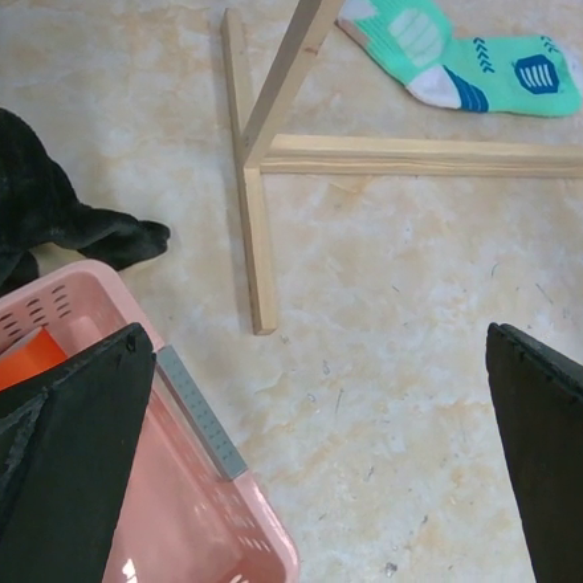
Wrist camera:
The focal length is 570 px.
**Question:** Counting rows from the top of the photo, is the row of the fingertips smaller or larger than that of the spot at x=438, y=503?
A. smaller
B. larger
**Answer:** A.

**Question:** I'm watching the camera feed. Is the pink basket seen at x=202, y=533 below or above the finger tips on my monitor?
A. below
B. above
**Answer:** A.

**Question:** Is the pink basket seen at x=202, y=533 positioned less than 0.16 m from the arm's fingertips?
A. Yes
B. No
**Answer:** B.

